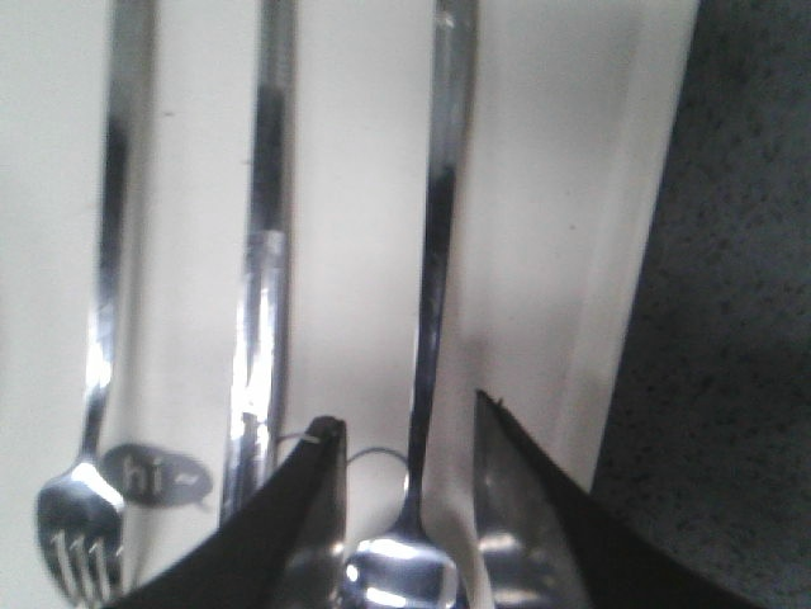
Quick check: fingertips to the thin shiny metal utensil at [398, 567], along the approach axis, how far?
3.4 centimeters

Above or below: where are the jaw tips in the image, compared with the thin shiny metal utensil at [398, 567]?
above

